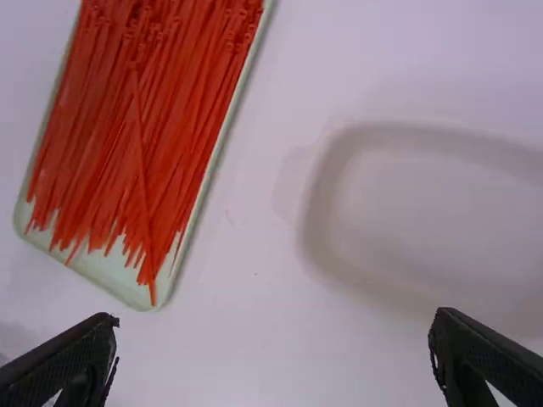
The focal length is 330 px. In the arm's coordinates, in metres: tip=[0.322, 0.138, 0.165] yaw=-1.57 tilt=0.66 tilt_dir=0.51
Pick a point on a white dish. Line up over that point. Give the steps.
White dish: at (416, 212)
Going straight down, the gripper lands at: (360, 274)
Error right in the picture ≈ 0.046 m
Error up in the picture ≈ 0.050 m
Picture right, in the arm's axes = (cos(yaw), sin(yaw)) = (cos(-1.57), sin(-1.57)) = (0.001, -1.000)
Picture up, in the arm's axes = (-sin(yaw), cos(yaw)) = (1.000, 0.001)
Move = error right × picture right + error up × picture up = 0.046 × (0.001, -1.000) + 0.050 × (1.000, 0.001) = (0.050, -0.046) m
Goal = tip + move = (0.322, 0.138) + (0.050, -0.046) = (0.372, 0.092) m
Distance to move = √(0.050² + (-0.046)²) = 0.068 m
Lined up already (within 0.02 m)? 0.068 ≥ 0.02, so no
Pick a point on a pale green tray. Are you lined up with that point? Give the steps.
Pale green tray: at (110, 275)
Going straight down, the gripper lands at: (360, 274)
Error right in the picture ≈ -0.276 m
Error up in the picture ≈ -0.008 m
Picture right, in the arm's axes = (cos(yaw), sin(yaw)) = (cos(-1.57), sin(-1.57)) = (0.001, -1.000)
Picture up, in the arm's axes = (-sin(yaw), cos(yaw)) = (1.000, 0.001)
Move = error right × picture right + error up × picture up = -0.276 × (0.001, -1.000) + (-0.008) × (1.000, 0.001) = (-0.008, 0.276) m
Goal = tip + move = (0.322, 0.138) + (-0.008, 0.276) = (0.314, 0.414) m
Distance to move = √((-0.008)² + 0.276²) = 0.276 m
Lined up (within 0.02 m)? 0.276 ≥ 0.02, so no
